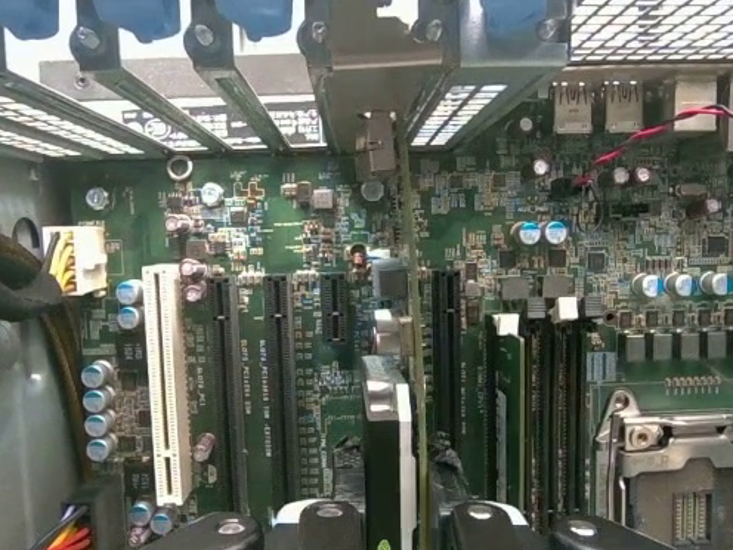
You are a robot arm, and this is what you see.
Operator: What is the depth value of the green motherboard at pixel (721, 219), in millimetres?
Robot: Approx. 217 millimetres
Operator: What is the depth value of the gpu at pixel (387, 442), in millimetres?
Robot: Approx. 114 millimetres
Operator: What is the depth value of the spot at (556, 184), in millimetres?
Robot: Approx. 209 millimetres
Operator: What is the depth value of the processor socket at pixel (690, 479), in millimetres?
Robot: Approx. 221 millimetres
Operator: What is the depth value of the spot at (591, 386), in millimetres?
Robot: Approx. 220 millimetres
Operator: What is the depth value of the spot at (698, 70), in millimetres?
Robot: Approx. 183 millimetres
